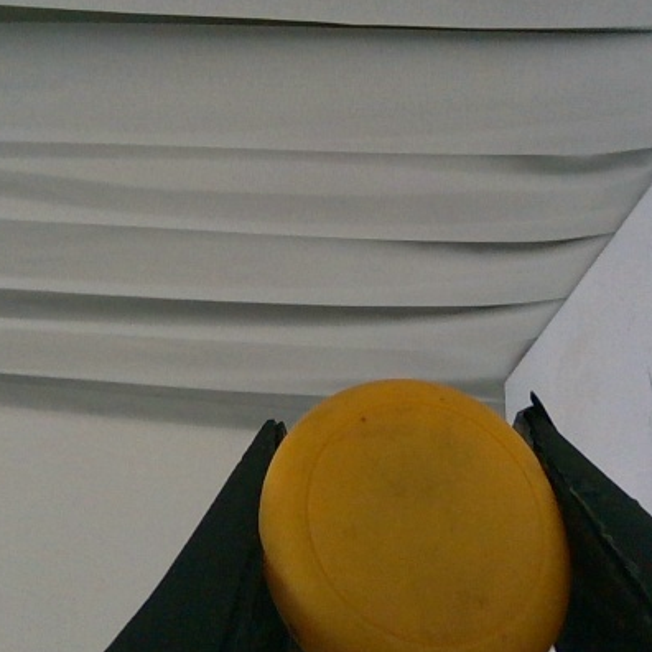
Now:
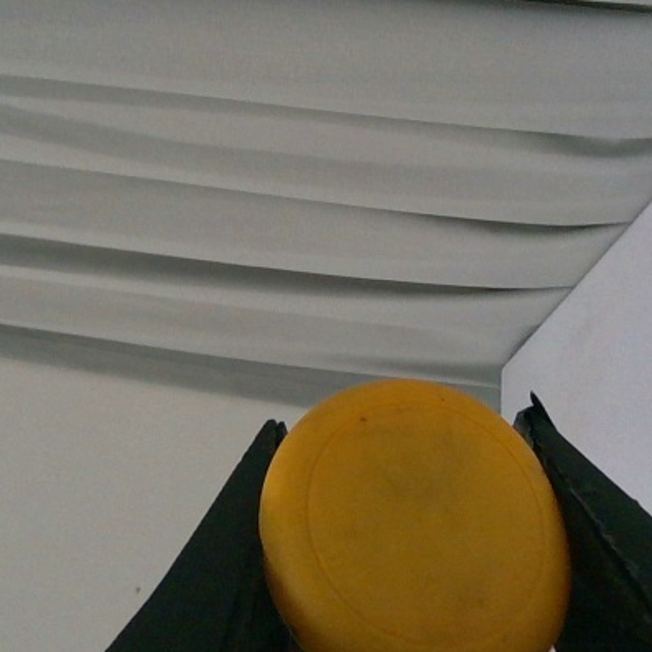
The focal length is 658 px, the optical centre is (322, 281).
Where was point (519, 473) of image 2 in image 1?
on the gripper
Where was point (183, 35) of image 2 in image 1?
[149, 90]
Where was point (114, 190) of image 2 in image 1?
[100, 239]
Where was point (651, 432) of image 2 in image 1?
[648, 443]
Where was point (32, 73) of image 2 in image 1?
[7, 136]
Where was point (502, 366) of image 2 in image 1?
[504, 380]
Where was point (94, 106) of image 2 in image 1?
[72, 162]
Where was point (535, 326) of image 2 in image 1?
[532, 339]
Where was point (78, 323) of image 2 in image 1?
[79, 367]
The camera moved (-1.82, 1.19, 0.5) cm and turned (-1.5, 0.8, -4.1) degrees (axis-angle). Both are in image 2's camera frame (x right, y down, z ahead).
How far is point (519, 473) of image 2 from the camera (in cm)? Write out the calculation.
Match in image 1: it moves with the camera, so can't triangulate
Depth by eye ≈ 7.7 cm
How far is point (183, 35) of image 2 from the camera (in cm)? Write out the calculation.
Match in image 1: (149, 90)
Lens distortion: small
Without the rotation = (149, 90) rotated by (1.5, -0.8, 4.1) degrees = (153, 58)
Shift in x = 153 - 183 = -30 px
Pixels from centre = 153 - 322 = -169 px
Depth = (focal length × move right - pixels from centre × move ahead) / shift = (658 × (-1.82) - (-169) × 0.5) / (-30) = (-1197.56 - (-84.5)) / (-30) = -1113.06 / (-30) = 37.1 cm
